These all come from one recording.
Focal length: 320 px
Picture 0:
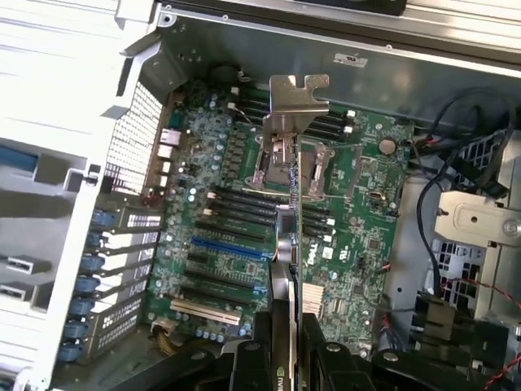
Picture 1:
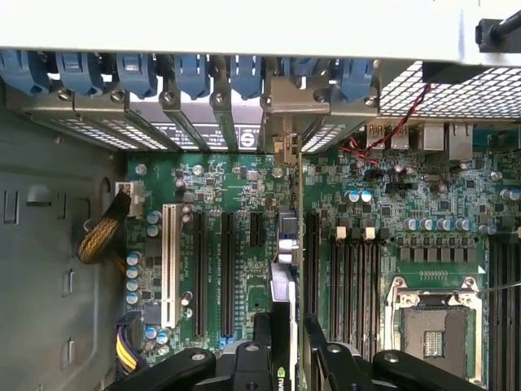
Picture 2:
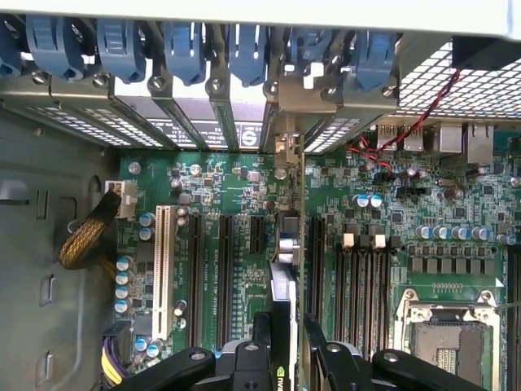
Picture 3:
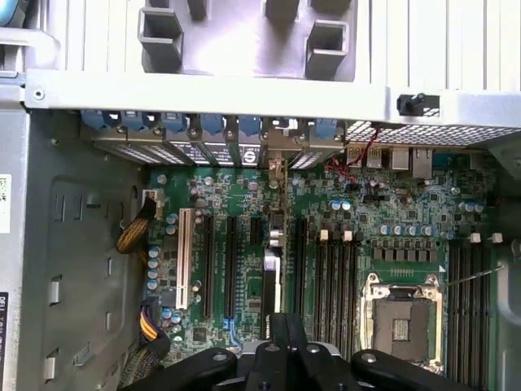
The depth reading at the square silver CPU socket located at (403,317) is 28.8 cm.
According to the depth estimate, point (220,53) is 30.5 cm from the camera.
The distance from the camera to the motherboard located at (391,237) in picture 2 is 20.5 cm.
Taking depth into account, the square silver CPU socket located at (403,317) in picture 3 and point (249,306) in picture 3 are 14.0 cm apart.
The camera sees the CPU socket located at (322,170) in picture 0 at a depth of 39.4 cm.
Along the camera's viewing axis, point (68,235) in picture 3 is 17.3 cm out.
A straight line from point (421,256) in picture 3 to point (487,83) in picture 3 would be 18.8 cm long.
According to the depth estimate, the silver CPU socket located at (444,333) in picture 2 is 22.1 cm from the camera.
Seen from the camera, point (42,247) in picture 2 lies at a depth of 15.2 cm.
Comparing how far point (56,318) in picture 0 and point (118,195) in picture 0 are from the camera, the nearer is point (56,318) in picture 0.
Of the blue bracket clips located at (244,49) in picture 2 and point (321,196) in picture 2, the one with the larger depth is point (321,196) in picture 2.
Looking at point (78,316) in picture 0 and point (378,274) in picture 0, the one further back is point (378,274) in picture 0.
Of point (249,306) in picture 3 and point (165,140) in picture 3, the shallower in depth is point (165,140) in picture 3.
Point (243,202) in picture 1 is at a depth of 23.8 cm.
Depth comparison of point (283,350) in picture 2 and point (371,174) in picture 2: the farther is point (371,174) in picture 2.
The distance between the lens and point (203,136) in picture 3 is 18.2 cm.
